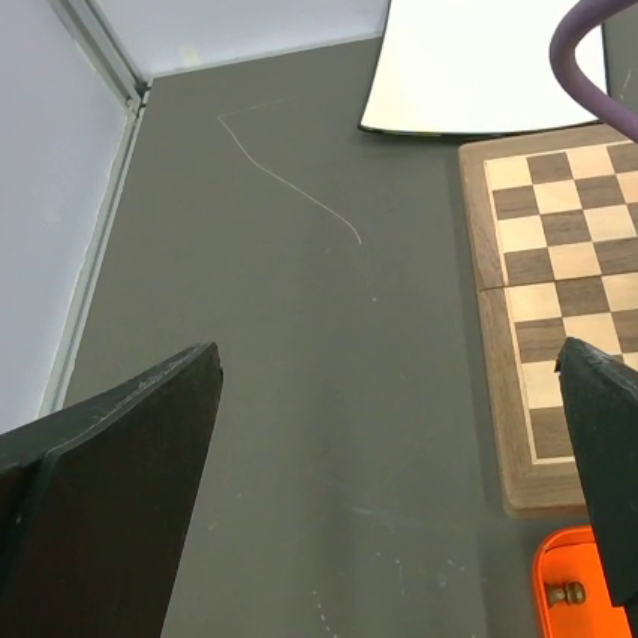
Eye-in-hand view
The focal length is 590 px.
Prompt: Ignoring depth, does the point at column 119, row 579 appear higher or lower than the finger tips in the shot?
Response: lower

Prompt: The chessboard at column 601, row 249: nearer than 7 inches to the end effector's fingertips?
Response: nope

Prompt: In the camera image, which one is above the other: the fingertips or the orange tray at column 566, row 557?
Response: the fingertips

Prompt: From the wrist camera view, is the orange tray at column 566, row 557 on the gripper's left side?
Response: nope

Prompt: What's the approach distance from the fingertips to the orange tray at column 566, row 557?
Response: about 0.009 meters

